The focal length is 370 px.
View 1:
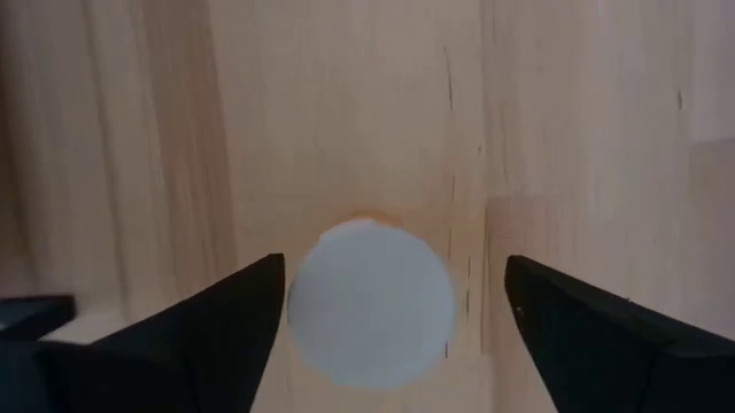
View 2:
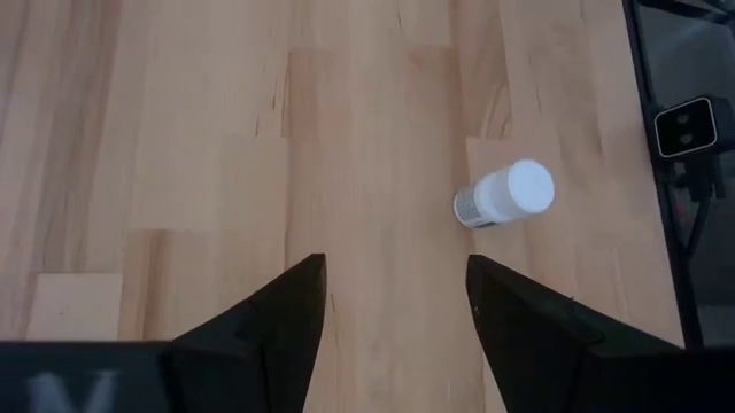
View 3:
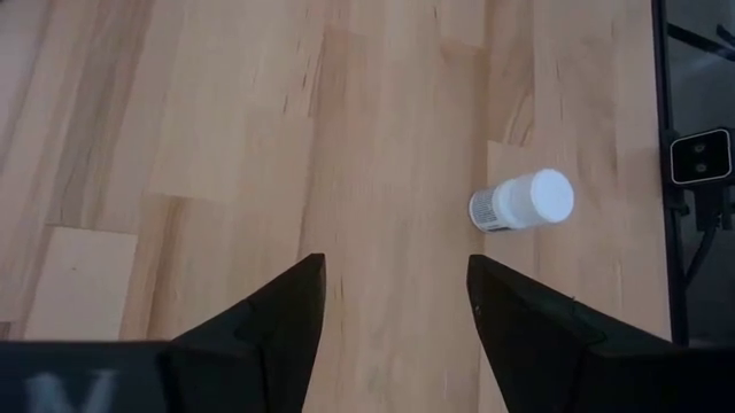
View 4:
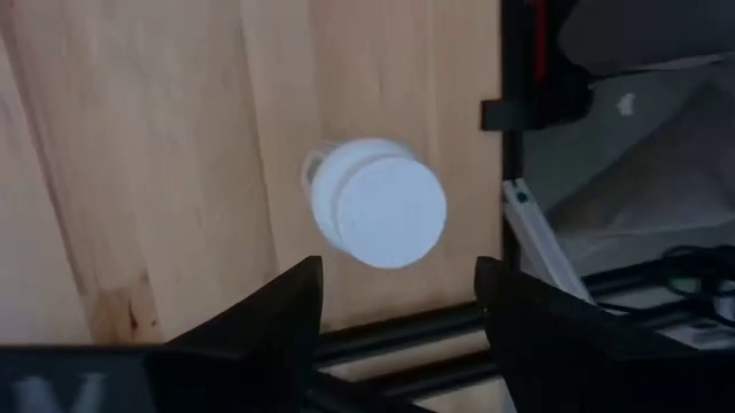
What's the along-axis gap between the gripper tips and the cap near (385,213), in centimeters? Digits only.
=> 6
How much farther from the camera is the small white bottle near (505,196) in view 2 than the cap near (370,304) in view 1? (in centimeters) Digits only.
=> 13
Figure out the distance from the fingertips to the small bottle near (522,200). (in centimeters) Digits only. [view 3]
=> 15
